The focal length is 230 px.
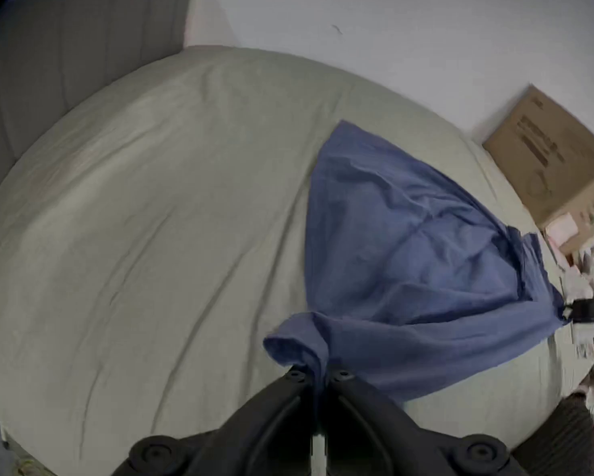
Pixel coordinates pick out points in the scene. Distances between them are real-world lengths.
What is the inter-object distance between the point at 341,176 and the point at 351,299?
16.1 centimetres

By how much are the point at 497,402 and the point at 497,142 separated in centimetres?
125.0

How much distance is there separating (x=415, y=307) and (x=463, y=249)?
0.479ft

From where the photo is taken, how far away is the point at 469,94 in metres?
0.737

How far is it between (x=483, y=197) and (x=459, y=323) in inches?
16.11

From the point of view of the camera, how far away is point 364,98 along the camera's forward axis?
549 mm

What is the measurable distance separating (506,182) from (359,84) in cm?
69.0

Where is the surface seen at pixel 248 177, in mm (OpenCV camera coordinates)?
(-53, -65, 241)

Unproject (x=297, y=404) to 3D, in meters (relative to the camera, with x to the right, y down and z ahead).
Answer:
(-0.001, 0.058, 0.066)

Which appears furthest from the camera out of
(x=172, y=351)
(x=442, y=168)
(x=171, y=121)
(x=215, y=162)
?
(x=442, y=168)

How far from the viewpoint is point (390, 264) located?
0.211 metres

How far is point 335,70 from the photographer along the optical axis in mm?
729

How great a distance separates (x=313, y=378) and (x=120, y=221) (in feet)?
0.687

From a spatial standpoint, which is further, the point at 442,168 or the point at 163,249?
the point at 442,168

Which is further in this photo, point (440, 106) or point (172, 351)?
point (440, 106)

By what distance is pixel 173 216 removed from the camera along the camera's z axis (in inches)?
7.54

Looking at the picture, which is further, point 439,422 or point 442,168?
point 442,168

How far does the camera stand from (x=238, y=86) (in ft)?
1.322

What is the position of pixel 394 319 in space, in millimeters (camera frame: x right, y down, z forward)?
(83, 69, 174)

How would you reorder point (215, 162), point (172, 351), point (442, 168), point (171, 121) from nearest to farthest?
point (172, 351) < point (215, 162) < point (171, 121) < point (442, 168)

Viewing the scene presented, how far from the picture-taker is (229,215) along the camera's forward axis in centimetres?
20.6

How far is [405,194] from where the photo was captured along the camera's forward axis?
28.8 centimetres

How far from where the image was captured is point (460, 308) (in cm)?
19.4
